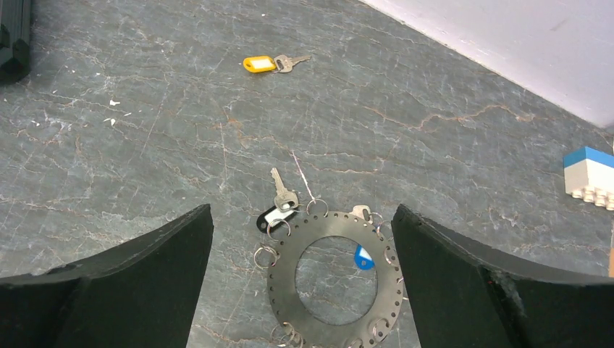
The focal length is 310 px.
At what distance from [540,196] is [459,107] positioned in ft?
0.503

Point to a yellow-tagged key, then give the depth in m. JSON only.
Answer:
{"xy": [259, 64], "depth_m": 0.392}

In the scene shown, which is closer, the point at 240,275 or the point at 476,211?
the point at 240,275

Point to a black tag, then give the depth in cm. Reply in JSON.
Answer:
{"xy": [265, 222], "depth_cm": 32.5}

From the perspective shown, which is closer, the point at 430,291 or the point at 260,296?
the point at 430,291

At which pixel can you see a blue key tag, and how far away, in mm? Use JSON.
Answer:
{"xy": [364, 257], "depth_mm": 328}

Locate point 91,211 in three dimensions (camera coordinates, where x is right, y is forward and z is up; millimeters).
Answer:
(-209, 303, -35)

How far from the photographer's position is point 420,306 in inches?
4.50

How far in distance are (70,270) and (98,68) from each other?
380 mm

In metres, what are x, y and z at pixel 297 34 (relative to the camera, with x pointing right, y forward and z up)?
(-0.012, 0.439, 0.198)

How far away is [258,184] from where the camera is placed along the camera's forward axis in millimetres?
342

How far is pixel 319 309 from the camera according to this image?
11.86 inches

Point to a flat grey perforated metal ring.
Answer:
[334,224]

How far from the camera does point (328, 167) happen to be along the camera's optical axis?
36.3 cm

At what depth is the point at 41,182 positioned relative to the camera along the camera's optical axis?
1.004 ft

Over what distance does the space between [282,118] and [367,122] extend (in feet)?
0.357

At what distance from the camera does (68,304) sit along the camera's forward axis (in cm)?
5.9

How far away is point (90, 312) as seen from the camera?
0.211 ft

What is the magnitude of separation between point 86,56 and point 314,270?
14.34 inches

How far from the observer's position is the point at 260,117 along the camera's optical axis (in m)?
0.376

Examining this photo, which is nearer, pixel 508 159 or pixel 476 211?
pixel 476 211
